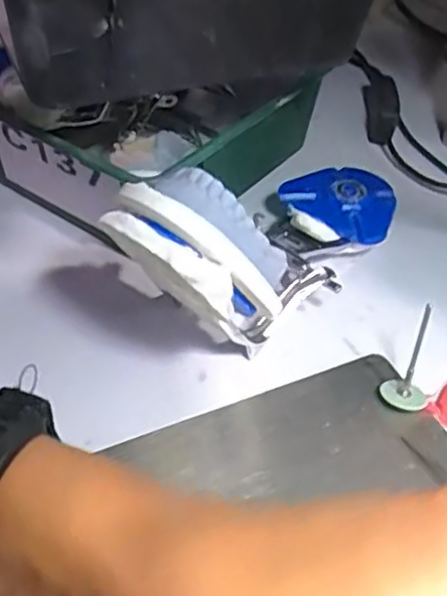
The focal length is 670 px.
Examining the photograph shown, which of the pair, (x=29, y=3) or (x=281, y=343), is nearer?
(x=29, y=3)

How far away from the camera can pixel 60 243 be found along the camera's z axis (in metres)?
0.364

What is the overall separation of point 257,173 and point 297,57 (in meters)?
0.113

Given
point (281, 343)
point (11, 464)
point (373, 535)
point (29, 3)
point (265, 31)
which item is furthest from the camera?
point (281, 343)

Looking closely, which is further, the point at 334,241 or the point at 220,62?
the point at 334,241

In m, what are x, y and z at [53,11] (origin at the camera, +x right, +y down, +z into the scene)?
(-0.062, -0.105, 0.238)

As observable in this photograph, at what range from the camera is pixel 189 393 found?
0.985 ft

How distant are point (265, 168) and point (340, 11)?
0.449 feet

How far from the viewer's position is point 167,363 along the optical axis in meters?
0.314

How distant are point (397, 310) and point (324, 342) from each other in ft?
0.149

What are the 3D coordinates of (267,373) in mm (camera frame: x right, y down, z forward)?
(20, 34, 309)

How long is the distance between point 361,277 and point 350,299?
0.061 feet

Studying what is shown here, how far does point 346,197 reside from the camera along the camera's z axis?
1.191 feet

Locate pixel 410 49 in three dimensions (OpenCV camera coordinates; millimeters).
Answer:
(161, -214, 568)

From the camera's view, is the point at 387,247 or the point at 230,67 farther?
the point at 387,247

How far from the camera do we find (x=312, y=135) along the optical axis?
471mm

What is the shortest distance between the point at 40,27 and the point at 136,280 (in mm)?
145

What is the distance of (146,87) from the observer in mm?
286

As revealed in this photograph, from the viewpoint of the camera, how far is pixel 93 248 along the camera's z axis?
1.192ft

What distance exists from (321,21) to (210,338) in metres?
0.154

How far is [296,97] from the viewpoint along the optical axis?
373mm

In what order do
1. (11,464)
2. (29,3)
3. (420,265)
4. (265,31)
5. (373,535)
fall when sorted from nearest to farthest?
(373,535) < (11,464) < (29,3) < (265,31) < (420,265)

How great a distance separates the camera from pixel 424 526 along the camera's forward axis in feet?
0.465
